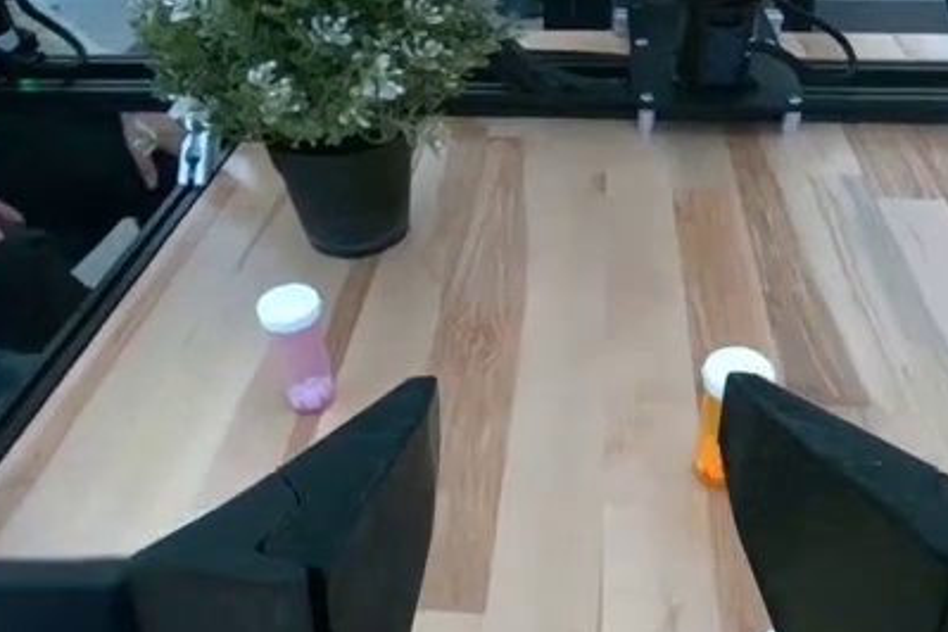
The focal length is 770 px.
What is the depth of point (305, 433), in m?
0.360
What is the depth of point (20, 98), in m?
0.636
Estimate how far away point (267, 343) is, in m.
0.410
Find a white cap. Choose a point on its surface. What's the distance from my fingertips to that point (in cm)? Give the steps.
Where the fingertips would meet: at (589, 409), depth ≈ 10.9 cm
White cap: at (288, 305), depth ≈ 34.0 cm
Forward = object depth - fingertip depth = 34.0 - 10.9 = 23.1 cm
Right of the fingertips ≈ -11.0 cm
Down from the fingertips ≈ -0.6 cm
Total distance = √(forward² + right² + down²) = √(23.1² + (-11.0)² + (-0.6)²) = 25.6 cm
